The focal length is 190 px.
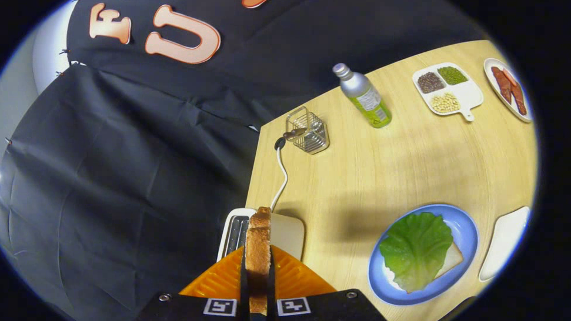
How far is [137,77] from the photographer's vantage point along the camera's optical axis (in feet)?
2.26

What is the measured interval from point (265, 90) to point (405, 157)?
65.4cm

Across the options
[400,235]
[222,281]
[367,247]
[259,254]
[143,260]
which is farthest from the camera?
[143,260]

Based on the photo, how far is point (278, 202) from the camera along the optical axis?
22.14 inches

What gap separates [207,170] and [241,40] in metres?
0.72

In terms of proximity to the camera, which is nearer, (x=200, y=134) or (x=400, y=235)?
(x=400, y=235)

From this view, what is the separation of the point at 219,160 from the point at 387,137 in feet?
2.80

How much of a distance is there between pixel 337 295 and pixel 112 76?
1.21m

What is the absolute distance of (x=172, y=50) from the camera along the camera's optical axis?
532 millimetres

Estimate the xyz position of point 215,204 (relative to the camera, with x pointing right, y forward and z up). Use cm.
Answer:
(-33.2, 85.9, -24.1)

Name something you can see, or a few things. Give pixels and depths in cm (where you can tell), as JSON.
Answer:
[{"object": "wire basket", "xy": [307, 130]}, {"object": "bottom bread", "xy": [454, 259]}, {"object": "divided dish", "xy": [446, 90]}, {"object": "bottle", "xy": [364, 96], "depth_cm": 32.8}, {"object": "blue plate", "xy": [468, 232]}, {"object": "worktop", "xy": [383, 168], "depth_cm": 37.3}]

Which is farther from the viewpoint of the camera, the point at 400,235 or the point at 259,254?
the point at 400,235

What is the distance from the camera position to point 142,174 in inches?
26.20

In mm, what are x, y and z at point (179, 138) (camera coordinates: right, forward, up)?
(-549, 891, 139)

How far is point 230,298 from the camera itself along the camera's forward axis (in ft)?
0.21

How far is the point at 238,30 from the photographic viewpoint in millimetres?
445

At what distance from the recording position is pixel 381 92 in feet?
1.49

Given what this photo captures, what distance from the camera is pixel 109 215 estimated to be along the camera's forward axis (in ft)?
1.58
